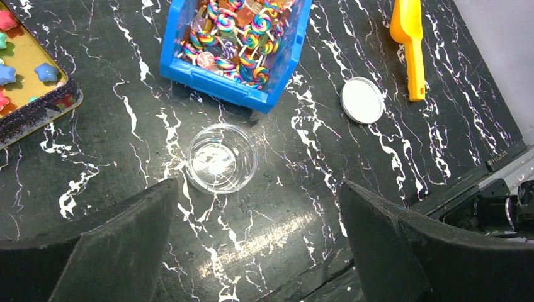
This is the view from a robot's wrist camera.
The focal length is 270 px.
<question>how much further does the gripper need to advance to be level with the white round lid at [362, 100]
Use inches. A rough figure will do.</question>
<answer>12 inches in the pointing direction.</answer>
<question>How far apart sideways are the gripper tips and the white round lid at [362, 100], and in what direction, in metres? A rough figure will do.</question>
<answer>About 0.18 metres to the right.</answer>
